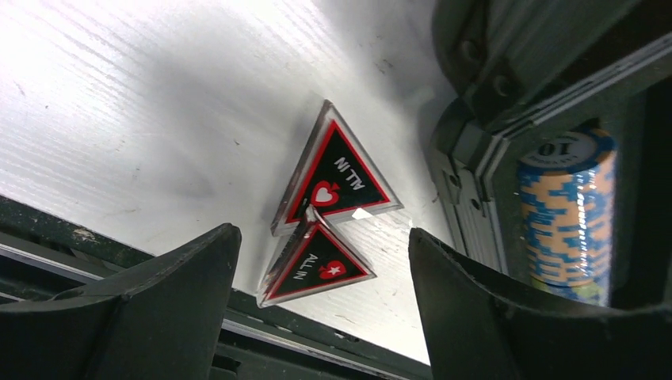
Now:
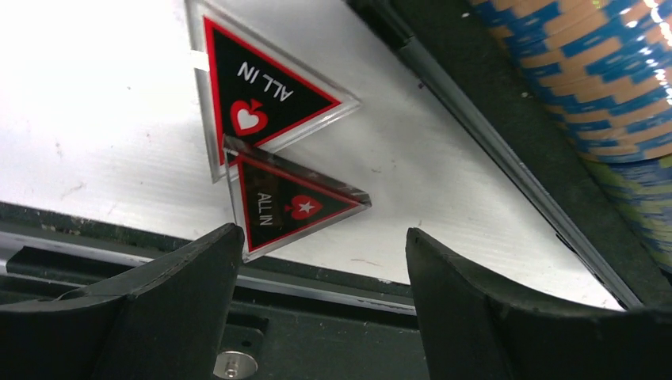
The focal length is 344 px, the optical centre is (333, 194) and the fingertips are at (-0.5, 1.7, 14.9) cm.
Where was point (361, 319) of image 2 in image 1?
[317, 369]
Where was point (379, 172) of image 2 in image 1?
[386, 251]
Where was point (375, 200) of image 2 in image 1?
[377, 273]
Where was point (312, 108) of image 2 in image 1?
[370, 199]
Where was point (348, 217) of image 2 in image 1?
[355, 282]
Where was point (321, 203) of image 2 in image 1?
[346, 269]
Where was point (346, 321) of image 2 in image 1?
[305, 370]
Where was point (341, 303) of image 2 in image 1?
[300, 352]
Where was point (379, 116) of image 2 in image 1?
[403, 215]
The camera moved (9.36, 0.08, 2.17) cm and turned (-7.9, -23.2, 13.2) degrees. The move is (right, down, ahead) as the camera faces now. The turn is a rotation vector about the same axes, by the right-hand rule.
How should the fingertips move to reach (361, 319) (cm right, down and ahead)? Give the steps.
In image 1: (317, 369)
Lens distortion: small
With the camera's turn undone = (317, 369) rotated by (7.9, 23.2, -13.2) degrees = (495, 308)
Disparity in x = 495 − 361 = 134 px
Pixels from centre = 495 − 333 = 162 px
Depth = (focal length × move right − pixels from centre × move ahead) / disparity = (344 × 9.36 − 162 × 2.17) / 134 = (3219.84 − 351.54) / 134 = 2868.3 / 134 = 21.4 cm
Right of the camera = (x − centre x) × depth / focal length = (361 − 333) × 21.4 / 344 = 1.7 cm
Down from the camera = (y − centre y) × depth / focal length = (319 − 194) × 21.4 / 344 = 7.8 cm
From the fingertips = (right, down, depth) − fingertips = (1.7, 7.8, 21.4) − (-0.5, 1.7, 14.9) = (2.2, 6.1, 6.5) cm
Would the fingertips close on that exact spot? no
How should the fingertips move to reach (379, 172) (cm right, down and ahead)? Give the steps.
In image 1: (386, 251)
Lens distortion: small
With the camera's turn undone = (386, 251) rotated by (7.9, 23.2, -13.2) degrees = (553, 175)
Disparity in x = 553 − 379 = 174 px
Pixels from centre = 553 − 333 = 220 px
Depth = (focal length × move right − pixels from centre × move ahead) / disparity = (344 × 9.36 − 220 × 2.17) / 174 = (3219.84 − 477.4) / 174 = 2742.44 / 174 = 15.8 cm
Right of the camera = (x − centre x) × depth / focal length = (379 − 333) × 15.8 / 344 = 2.1 cm
Down from the camera = (y − centre y) × depth / focal length = (172 − 194) × 15.8 / 344 = -1.0 cm
From the fingertips = (right, down, depth) − fingertips = (2.1, -1.0, 15.8) − (-0.5, 1.7, 14.9) = (2.6, -2.7, 0.9) cm
Would the fingertips close on that exact spot? no
